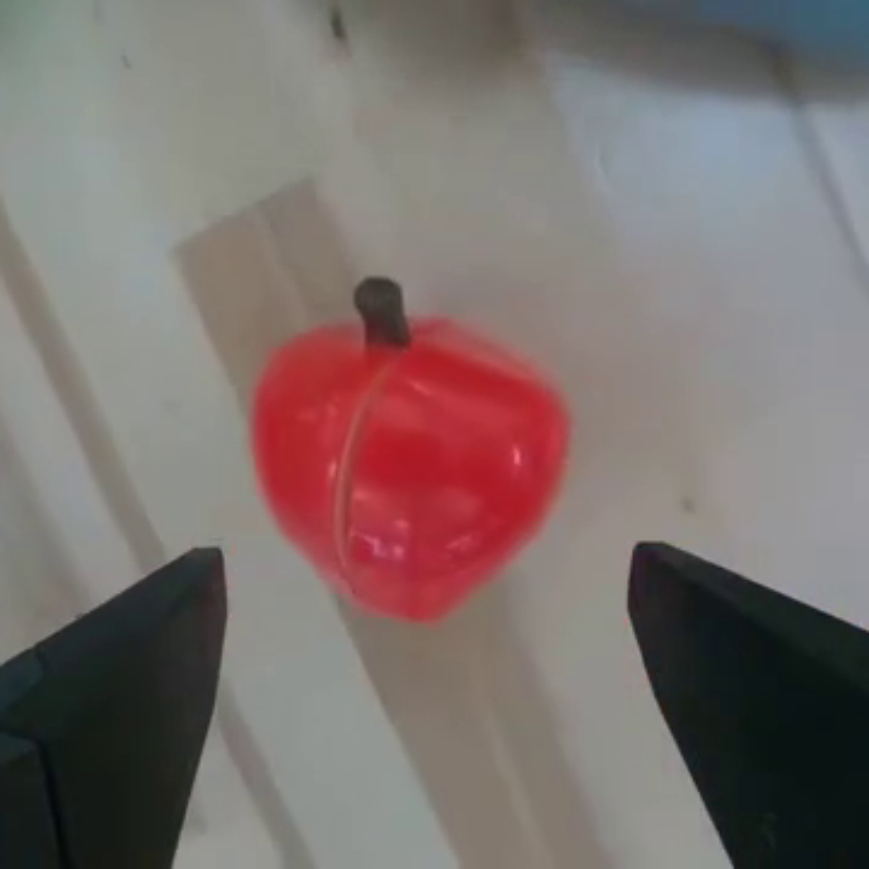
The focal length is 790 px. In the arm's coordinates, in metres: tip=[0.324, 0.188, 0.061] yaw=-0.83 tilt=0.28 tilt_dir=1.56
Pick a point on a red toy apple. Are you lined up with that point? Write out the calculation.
Red toy apple: pixel (409, 423)
Spot straight below the gripper: (445, 529)
Gap right in the image ≈ -0.006 m
Gap up in the image ≈ 0.018 m
Image right, in the arm's axes = (cos(yaw), sin(yaw)) = (cos(-0.83), sin(-0.83)) = (0.675, -0.738)
Image up, in the arm's axes = (-sin(yaw), cos(yaw)) = (0.738, 0.675)
Move = gap right × image right + gap up × image up = -0.006 × (0.675, -0.738) + 0.018 × (0.738, 0.675) = (0.009, 0.017) m
Target = tip + move = (0.324, 0.188) + (0.009, 0.017) = (0.333, 0.205) m
Distance to move = √(0.009² + 0.017²) = 0.019 m
Lined up (within 0.02 m)? 0.019 < 0.02, so yes
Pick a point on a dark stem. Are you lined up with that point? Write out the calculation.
Dark stem: pixel (382, 300)
Spot straight below the gripper: (445, 529)
Gap right in the image ≈ -0.012 m
Gap up in the image ≈ 0.037 m
Image right, in the arm's axes = (cos(yaw), sin(yaw)) = (cos(-0.83), sin(-0.83)) = (0.675, -0.738)
Image up, in the arm's axes = (-sin(yaw), cos(yaw)) = (0.738, 0.675)
Move = gap right × image right + gap up × image up = -0.012 × (0.675, -0.738) + 0.037 × (0.738, 0.675) = (0.019, 0.034) m
Target = tip + move = (0.324, 0.188) + (0.019, 0.034) = (0.343, 0.222) m
Distance to move = √(0.019² + 0.034²) = 0.039 m
Lined up (within 0.02 m)? 0.039 ≥ 0.02, so no
